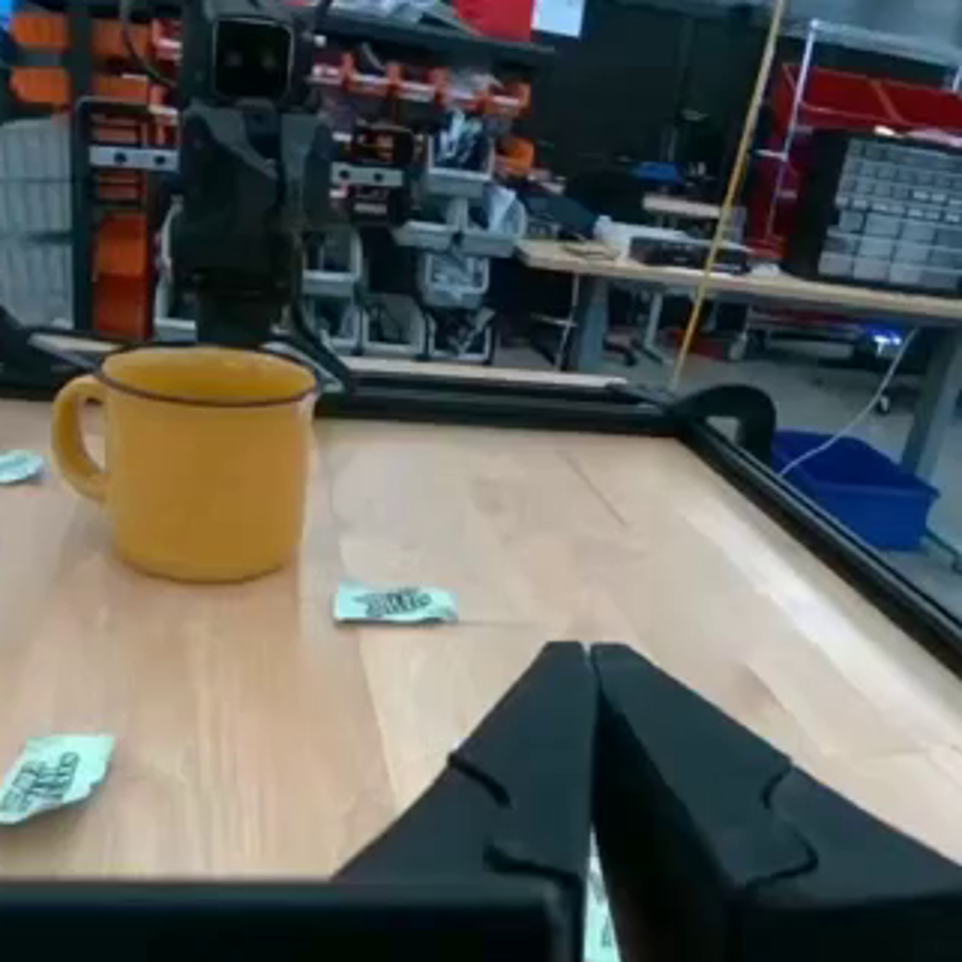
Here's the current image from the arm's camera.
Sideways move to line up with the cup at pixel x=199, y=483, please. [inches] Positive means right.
-5.8

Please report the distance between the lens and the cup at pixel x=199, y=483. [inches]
18.1

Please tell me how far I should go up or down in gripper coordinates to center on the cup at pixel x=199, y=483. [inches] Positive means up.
-3.5

